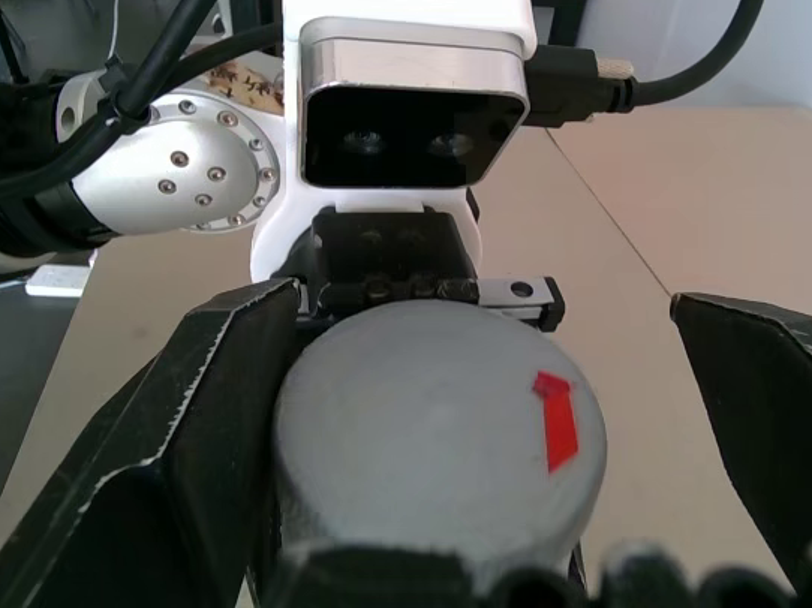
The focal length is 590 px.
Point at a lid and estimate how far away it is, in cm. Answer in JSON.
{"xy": [438, 445], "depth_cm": 7.8}
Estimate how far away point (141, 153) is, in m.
0.194
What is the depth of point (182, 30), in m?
0.119
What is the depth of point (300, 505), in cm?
7.4
